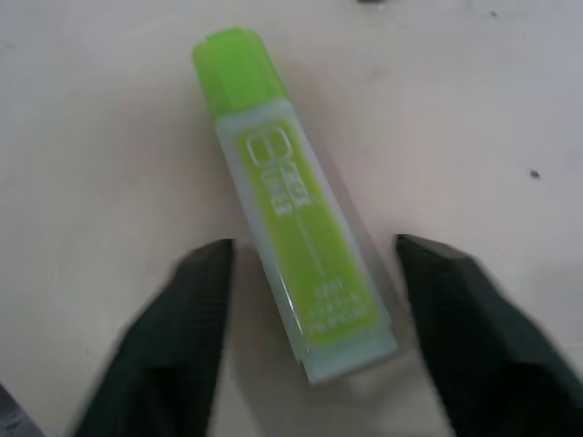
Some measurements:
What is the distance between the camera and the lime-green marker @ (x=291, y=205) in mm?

94 millimetres

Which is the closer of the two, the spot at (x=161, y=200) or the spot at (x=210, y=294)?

The spot at (x=210, y=294)

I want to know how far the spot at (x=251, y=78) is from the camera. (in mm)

107 millimetres

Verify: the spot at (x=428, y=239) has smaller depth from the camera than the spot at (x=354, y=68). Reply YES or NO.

YES

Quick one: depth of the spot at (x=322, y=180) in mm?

97 millimetres

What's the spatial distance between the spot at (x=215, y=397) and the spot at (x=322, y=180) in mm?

60 millimetres

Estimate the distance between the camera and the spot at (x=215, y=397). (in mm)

85 millimetres

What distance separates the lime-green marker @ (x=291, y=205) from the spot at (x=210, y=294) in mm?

30 millimetres

